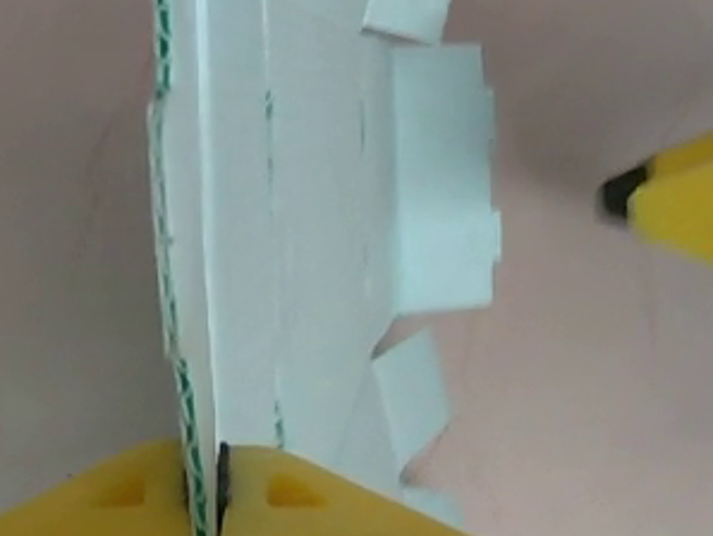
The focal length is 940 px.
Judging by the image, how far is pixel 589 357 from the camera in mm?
430

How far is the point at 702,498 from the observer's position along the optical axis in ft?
1.451

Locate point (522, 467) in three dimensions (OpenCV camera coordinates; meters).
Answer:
(0.062, 0.076, 0.391)

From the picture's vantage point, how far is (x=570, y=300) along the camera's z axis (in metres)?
0.434

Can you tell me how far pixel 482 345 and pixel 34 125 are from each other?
198mm

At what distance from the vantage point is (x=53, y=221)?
30.6 centimetres

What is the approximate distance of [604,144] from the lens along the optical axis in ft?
1.579

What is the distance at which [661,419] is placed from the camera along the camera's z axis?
44.3 cm

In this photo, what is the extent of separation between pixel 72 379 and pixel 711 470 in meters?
0.291

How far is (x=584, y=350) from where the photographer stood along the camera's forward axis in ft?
1.410

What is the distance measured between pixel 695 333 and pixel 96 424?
0.972 ft

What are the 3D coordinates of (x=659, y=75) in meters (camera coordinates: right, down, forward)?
(0.160, -0.104, 0.527)

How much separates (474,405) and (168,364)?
0.130 m

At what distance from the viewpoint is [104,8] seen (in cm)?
34.0

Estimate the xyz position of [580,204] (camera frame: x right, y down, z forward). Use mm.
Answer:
(102, -31, 458)

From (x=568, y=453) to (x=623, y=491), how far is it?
31 millimetres

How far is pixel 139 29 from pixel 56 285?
0.359 ft

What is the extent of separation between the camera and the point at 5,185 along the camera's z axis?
11.77 inches
